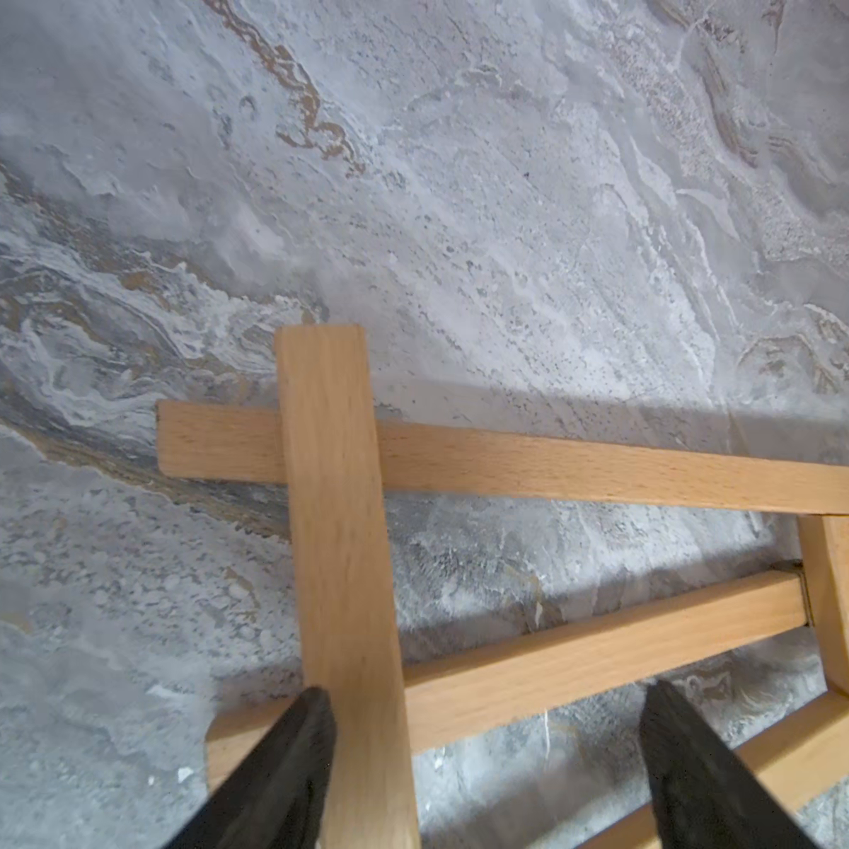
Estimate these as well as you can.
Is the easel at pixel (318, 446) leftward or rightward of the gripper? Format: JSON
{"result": "left"}
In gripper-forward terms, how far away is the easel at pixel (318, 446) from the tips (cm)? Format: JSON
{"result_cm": 3.5}
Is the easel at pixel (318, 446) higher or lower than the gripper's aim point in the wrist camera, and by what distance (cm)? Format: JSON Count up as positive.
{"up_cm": 3.6}
